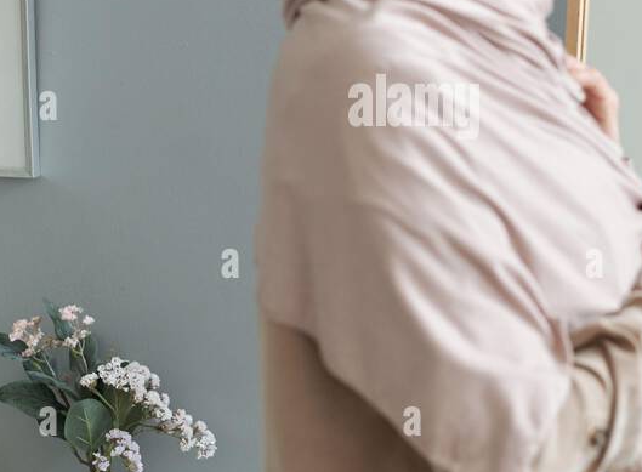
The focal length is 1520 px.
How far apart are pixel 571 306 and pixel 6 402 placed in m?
1.51

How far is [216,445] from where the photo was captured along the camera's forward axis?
92.5 inches

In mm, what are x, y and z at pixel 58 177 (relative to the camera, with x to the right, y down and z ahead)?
(-405, -91, 2379)

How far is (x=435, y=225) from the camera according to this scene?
91 centimetres

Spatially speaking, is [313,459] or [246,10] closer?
[313,459]

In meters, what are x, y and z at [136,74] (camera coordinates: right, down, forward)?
(-0.28, -0.25, 2.32)

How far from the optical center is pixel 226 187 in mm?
2305

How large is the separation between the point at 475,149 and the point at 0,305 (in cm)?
161

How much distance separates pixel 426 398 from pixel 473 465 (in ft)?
0.17

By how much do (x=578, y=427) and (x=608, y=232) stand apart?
15 centimetres

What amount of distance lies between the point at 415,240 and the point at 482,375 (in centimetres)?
9

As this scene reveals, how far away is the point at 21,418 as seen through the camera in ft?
7.99

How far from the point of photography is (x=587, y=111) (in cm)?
121

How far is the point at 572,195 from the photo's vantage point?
1.00 metres

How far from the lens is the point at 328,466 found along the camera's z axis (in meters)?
1.01

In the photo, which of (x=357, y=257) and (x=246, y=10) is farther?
(x=246, y=10)

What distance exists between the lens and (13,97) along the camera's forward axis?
236 centimetres

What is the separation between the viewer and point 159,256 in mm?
2346

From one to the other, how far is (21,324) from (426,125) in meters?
1.48

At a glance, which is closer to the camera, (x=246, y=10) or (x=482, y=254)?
(x=482, y=254)

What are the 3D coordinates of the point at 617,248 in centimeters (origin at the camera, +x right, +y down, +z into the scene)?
(20, 1, 103)
